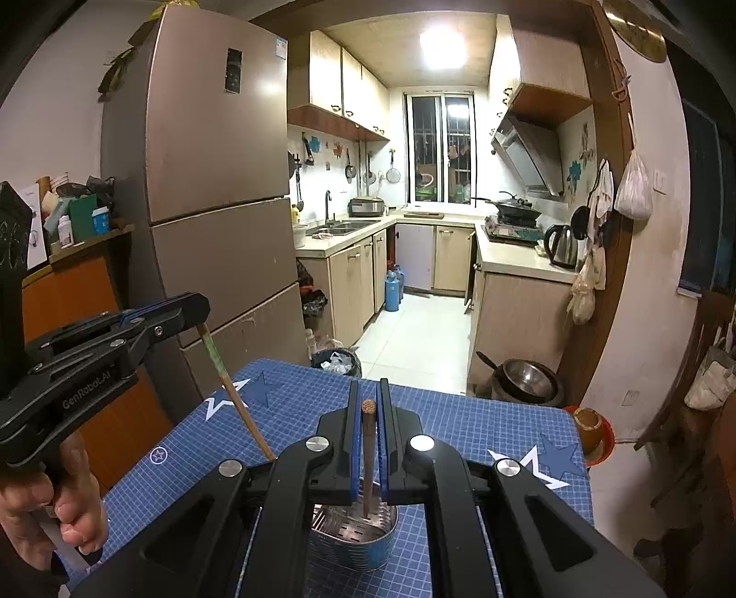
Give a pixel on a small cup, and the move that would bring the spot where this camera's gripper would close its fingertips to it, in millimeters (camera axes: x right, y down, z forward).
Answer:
[591, 426], offset (915, 424, 686)

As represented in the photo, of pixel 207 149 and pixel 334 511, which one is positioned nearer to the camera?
pixel 334 511

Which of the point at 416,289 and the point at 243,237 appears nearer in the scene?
the point at 243,237

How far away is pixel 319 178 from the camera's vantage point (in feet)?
7.37

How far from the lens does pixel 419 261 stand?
2772 mm

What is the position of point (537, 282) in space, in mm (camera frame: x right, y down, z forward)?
(790, -142, 1142)

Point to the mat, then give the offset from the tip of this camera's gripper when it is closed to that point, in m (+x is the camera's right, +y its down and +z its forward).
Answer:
(460, 414), offset (0.178, 0.157, 0.369)

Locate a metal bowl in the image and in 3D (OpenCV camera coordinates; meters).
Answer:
[527, 380], at (0.799, 0.334, 1.227)

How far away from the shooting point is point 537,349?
1.28 m

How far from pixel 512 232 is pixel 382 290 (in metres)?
1.28

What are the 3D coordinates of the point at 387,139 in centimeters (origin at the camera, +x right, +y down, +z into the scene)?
(21.5, -186.9, 263.5)

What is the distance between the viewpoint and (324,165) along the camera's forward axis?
7.562 ft

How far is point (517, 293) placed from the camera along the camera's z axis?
120.2 centimetres

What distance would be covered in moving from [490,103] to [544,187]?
1390 millimetres

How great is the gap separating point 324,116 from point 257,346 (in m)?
1.64

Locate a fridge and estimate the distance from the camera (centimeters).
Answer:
(216, 184), 66.7 centimeters

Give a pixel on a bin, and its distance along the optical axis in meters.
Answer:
(336,361), 1.497 meters

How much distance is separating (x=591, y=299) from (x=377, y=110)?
245.9 centimetres

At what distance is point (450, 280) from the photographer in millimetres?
2754

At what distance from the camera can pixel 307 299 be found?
1.55 meters

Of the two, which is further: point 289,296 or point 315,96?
point 315,96

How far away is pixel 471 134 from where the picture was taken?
2.51 metres
